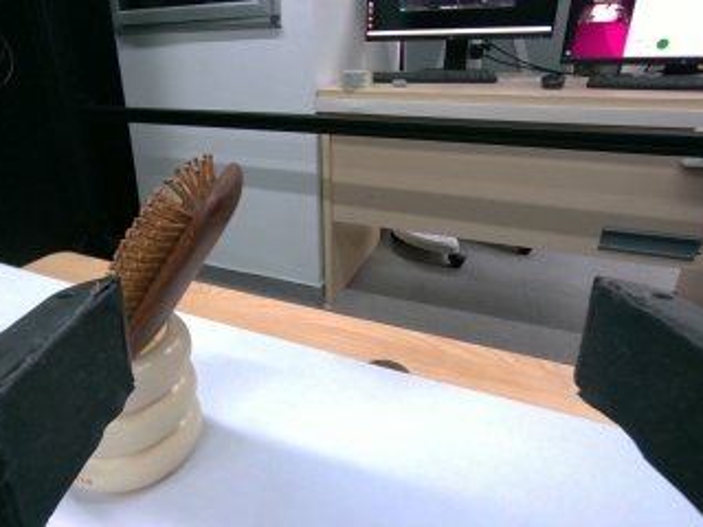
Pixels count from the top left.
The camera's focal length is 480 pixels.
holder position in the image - (154,422)
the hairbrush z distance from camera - 23.7 cm
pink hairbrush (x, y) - pink hairbrush not visible
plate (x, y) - not in view
